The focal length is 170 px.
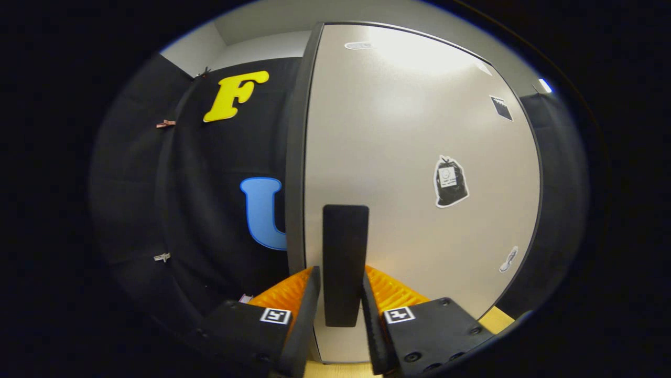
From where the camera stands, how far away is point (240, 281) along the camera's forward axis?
1.727 feet

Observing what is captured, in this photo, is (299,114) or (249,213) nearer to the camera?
(299,114)

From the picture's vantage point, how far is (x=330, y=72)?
0.129m

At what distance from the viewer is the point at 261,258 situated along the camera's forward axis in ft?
1.816

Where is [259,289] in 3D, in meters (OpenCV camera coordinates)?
(-0.315, 0.424, 0.535)

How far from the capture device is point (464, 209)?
5.55 inches

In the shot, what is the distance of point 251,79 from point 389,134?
0.843 meters

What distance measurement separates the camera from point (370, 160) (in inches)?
5.30

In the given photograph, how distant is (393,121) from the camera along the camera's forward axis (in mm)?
132

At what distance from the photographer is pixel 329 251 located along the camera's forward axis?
10.4 centimetres

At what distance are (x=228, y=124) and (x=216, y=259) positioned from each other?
2.083 ft

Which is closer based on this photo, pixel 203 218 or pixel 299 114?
pixel 299 114

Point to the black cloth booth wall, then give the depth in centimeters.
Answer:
(209, 209), 51.7 centimeters

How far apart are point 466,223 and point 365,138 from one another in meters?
0.143

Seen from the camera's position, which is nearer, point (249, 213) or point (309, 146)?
point (309, 146)

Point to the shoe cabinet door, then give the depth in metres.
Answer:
(420, 173), 0.136 metres

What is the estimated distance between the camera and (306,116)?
0.131 meters

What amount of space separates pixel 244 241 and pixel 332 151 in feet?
1.920

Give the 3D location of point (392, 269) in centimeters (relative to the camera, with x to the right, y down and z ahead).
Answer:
(5.2, 8.0, 14.5)
